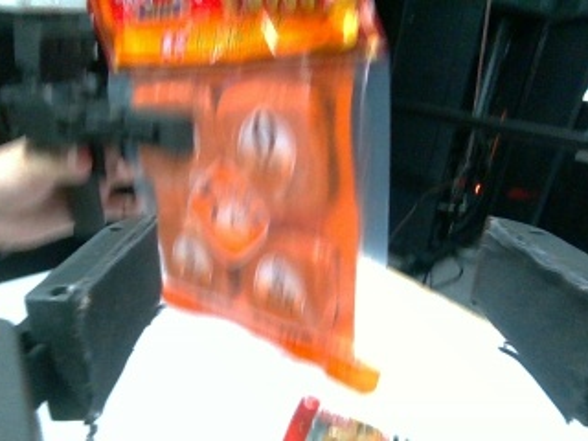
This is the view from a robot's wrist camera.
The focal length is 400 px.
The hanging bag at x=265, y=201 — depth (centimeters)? 21.2
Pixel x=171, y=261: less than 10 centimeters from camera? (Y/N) N.
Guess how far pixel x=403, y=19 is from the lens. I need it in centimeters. 149.4
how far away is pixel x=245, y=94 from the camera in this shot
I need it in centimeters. 20.2
